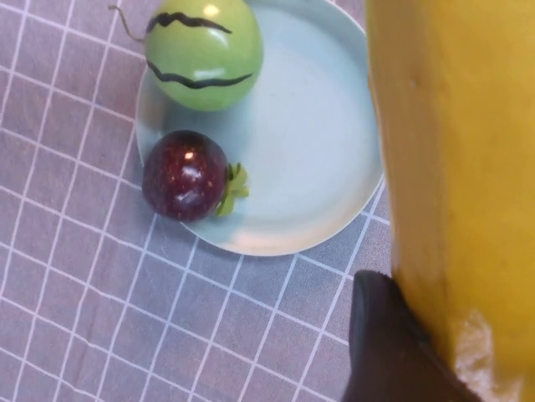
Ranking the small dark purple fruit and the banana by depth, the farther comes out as the small dark purple fruit.
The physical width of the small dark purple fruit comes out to six centimetres.
